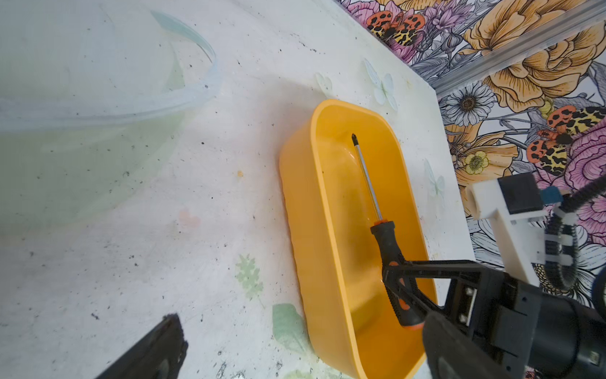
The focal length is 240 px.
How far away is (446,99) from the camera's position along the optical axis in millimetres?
779

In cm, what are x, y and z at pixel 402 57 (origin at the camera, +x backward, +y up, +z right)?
(-64.2, 32.4, 26.3)

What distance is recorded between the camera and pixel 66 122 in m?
0.157

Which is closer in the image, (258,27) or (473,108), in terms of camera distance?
(258,27)

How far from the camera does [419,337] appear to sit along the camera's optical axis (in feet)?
0.830

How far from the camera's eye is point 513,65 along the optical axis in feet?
2.162

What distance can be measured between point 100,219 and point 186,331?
3.55 inches

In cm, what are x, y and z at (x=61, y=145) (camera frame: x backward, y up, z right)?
(-15.3, 2.5, -15.0)

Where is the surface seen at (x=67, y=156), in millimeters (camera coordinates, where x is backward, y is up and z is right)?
(-153, 19, -146)

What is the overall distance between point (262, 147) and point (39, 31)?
168 mm

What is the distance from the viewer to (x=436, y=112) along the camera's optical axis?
0.693m

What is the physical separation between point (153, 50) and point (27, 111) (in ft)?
0.314

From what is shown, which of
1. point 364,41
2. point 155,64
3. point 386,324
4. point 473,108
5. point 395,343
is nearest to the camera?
point 155,64

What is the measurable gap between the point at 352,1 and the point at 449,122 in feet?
1.592

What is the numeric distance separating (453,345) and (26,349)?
19.7cm

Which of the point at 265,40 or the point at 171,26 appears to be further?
the point at 265,40

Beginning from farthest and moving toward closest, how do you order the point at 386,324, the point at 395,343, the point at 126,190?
the point at 386,324 > the point at 395,343 > the point at 126,190

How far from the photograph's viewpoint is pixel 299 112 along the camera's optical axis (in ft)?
1.005

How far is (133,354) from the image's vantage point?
0.239 ft

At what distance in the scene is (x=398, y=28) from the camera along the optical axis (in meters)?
0.553

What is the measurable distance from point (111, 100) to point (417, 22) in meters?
0.610

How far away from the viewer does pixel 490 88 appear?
695 millimetres

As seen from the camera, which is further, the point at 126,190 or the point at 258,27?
the point at 258,27
